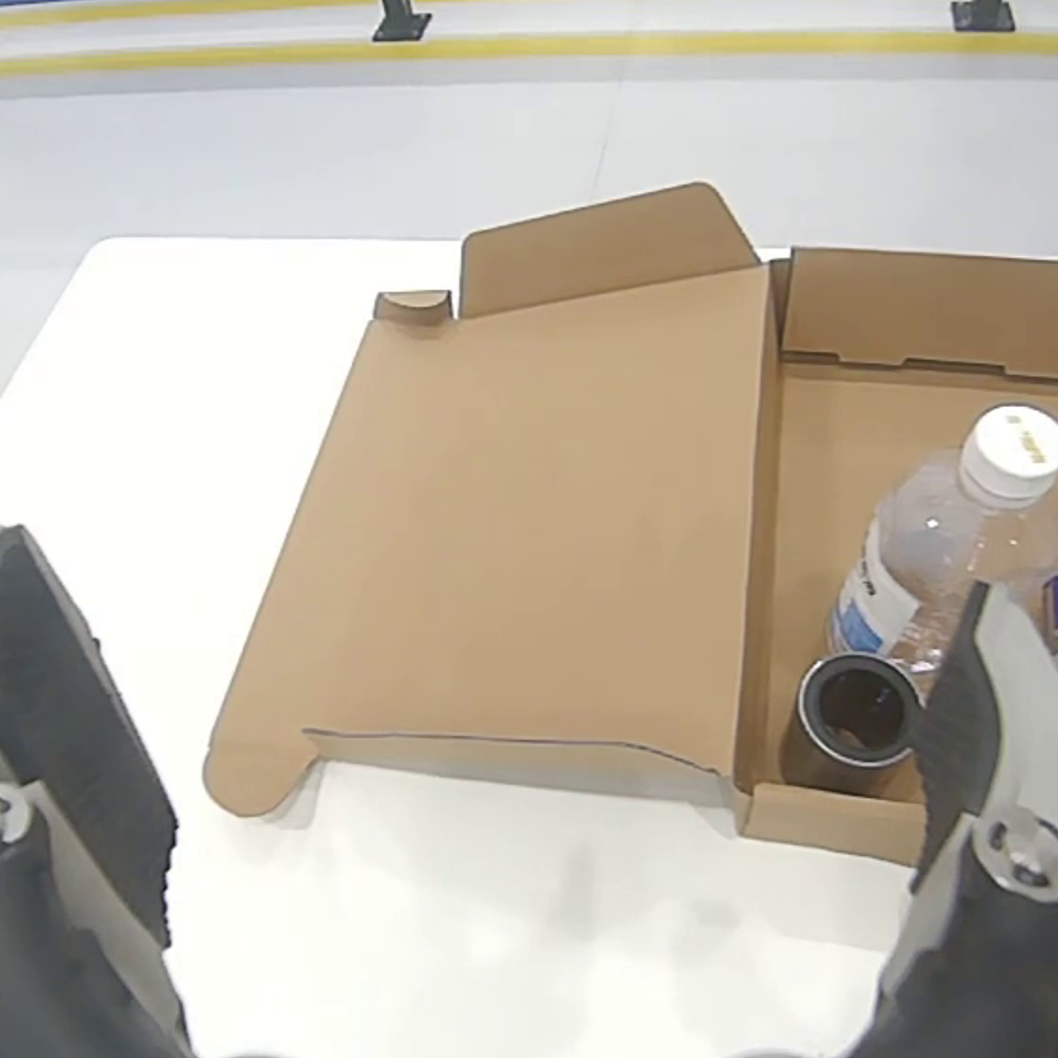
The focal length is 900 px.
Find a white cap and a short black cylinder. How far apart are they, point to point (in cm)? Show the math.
White cap: at (1019, 447), depth ≈ 29.2 cm
Short black cylinder: at (851, 729), depth ≈ 37.7 cm
Gap in the image plane ≈ 11.2 cm
Depth gap = 37.7 - 29.2 = 8.5 cm
Straight-line distance = √(gap in the image plane² + depth gap²) = √(11.2² + 8.5²) = 14.1 cm
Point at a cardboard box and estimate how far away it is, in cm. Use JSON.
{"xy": [592, 496], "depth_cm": 47.2}
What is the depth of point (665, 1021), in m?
0.380
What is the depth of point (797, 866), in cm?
40.5
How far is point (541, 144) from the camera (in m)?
2.041
